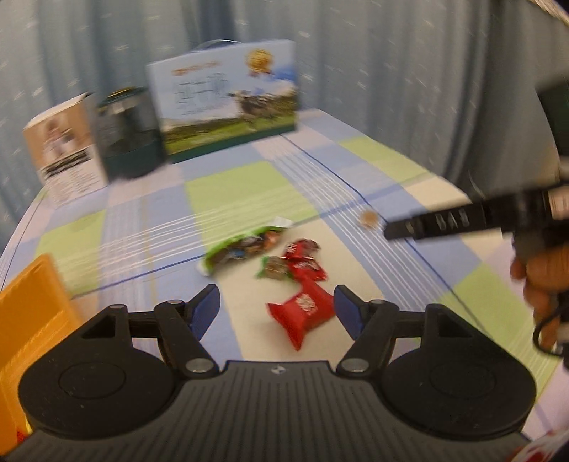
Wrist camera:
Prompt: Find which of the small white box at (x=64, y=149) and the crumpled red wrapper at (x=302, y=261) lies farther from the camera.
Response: the small white box

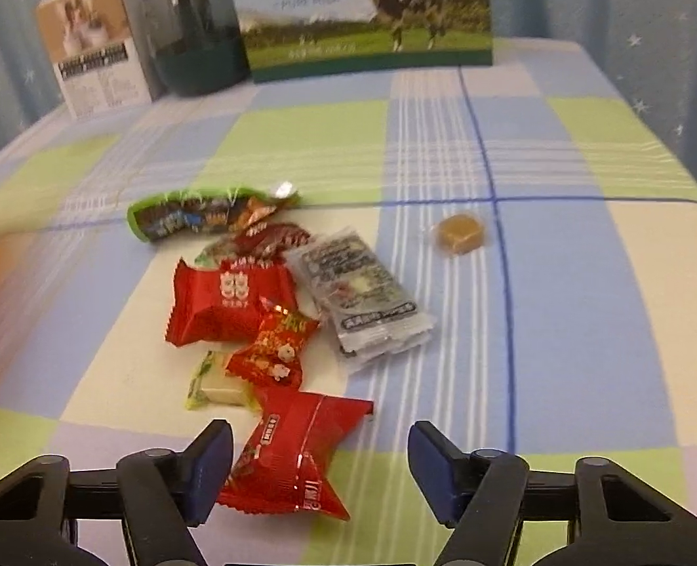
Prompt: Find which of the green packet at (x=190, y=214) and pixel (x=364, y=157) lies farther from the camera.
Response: pixel (x=364, y=157)

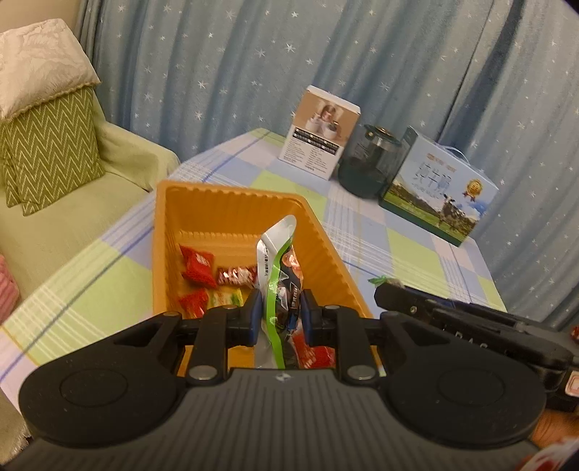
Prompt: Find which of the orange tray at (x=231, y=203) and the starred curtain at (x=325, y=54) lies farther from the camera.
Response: the starred curtain

